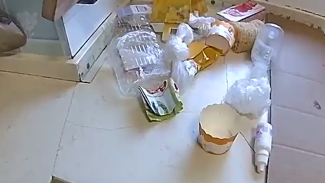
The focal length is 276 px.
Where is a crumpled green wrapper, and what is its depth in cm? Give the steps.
Location: (161, 100)
Edge pixels: (143, 105), (178, 95)
Size in the image = √((178 - 143)² + (105 - 95)²) = 36 px
Real size ≈ 5.6 cm
Distance from the camera = focal length · real size / size in the image = 276 · 5.6 / 36 = 42.9 cm
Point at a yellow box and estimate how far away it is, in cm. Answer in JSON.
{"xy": [174, 5], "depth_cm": 52.4}
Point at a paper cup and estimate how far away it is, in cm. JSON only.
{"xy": [217, 129], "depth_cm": 36.7}
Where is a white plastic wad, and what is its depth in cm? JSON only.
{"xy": [248, 95], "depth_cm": 39.0}
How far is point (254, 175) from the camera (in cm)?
34.5
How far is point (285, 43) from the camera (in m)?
0.525
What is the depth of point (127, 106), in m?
0.436
